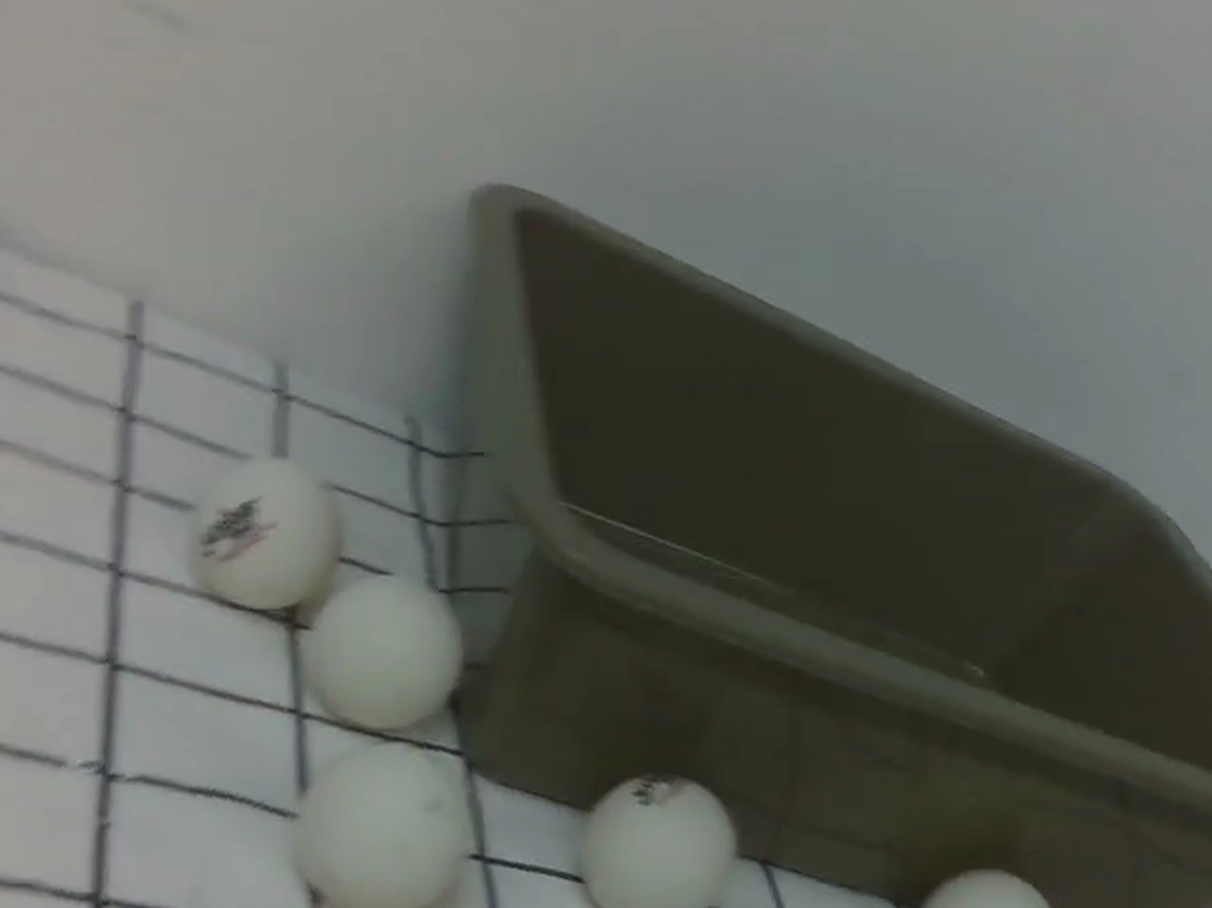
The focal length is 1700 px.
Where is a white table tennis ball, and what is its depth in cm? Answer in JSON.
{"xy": [658, 844], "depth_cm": 43.2}
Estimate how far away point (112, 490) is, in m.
0.49
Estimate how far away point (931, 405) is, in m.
0.62
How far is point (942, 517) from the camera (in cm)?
64.3
